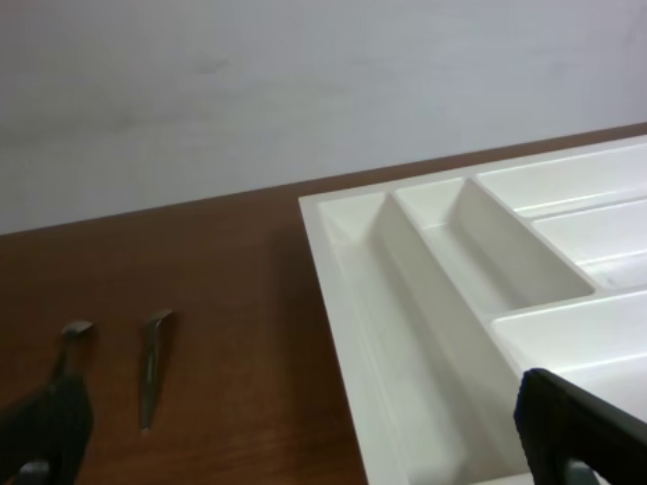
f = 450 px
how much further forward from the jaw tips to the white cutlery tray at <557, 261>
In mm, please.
207 millimetres along the approach axis.

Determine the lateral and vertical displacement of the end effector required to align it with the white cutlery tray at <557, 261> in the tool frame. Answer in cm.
Move the gripper 17.8 centimetres to the right and 8.4 centimetres down.

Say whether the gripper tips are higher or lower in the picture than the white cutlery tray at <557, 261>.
The gripper tips are lower in the picture.

